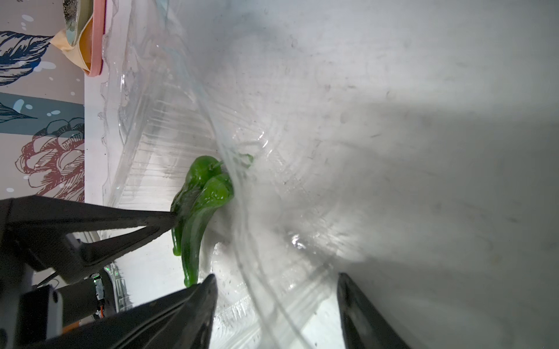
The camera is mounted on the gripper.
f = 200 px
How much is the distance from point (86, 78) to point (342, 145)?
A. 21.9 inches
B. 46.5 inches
A. 21.9 inches
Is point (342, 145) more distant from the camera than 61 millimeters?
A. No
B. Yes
B. Yes
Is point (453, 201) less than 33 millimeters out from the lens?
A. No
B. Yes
A. No
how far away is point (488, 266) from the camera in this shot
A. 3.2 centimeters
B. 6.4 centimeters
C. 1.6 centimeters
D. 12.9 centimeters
B. 6.4 centimeters
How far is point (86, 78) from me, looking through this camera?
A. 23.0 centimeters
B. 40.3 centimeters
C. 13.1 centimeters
B. 40.3 centimeters
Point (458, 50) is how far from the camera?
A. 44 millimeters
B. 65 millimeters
B. 65 millimeters
